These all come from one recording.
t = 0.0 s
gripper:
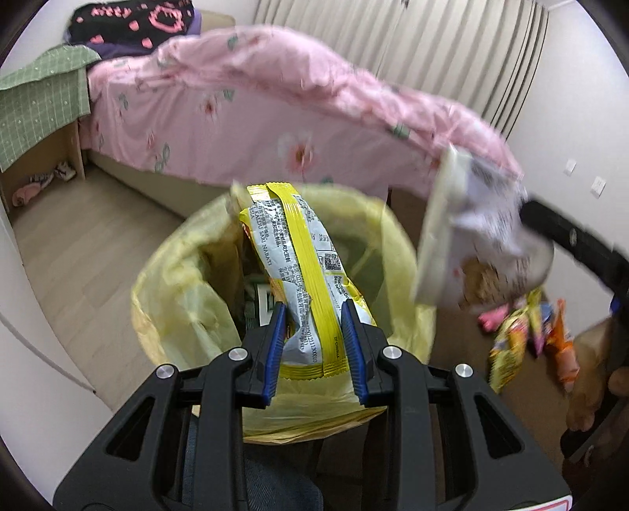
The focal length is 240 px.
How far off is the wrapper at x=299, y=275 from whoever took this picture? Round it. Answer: 0.13 m.
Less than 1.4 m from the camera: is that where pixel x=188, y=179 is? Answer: Yes.
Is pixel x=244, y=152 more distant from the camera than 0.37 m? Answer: Yes.
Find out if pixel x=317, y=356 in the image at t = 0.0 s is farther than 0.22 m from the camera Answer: No.
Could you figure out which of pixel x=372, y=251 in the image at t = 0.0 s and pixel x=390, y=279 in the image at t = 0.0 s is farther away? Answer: Pixel x=372, y=251 in the image at t = 0.0 s.
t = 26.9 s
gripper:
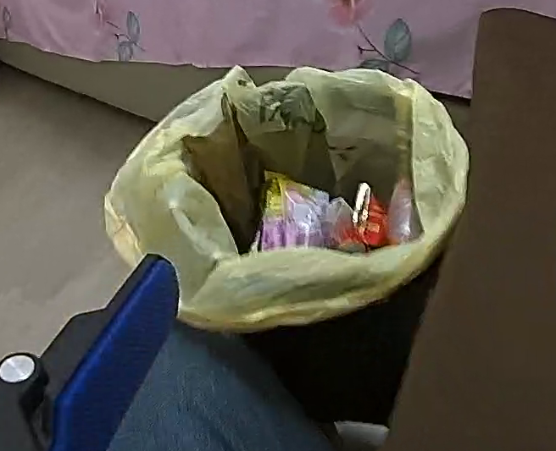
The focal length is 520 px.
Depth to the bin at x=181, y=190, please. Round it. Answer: 0.36 m.
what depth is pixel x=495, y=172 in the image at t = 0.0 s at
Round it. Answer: 0.11 m.
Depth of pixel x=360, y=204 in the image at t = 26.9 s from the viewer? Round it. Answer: 0.41 m.
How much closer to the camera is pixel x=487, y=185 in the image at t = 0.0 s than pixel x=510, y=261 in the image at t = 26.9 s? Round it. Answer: 0.16 m.
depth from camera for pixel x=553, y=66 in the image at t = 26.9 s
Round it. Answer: 0.40 m.
